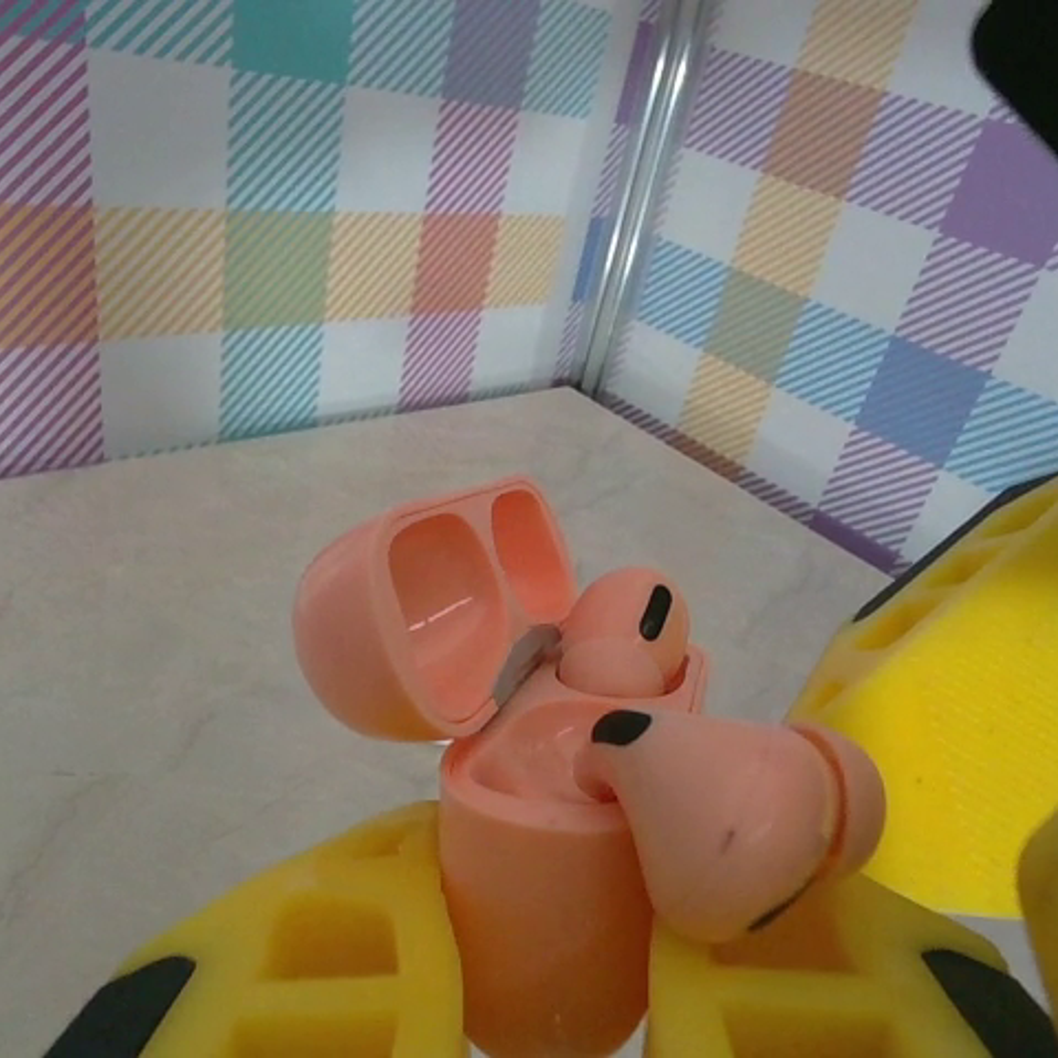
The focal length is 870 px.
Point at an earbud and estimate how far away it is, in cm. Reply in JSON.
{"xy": [748, 814], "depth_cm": 5.7}
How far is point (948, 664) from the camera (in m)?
0.090
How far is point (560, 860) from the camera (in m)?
0.065
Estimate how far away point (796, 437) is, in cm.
83.3
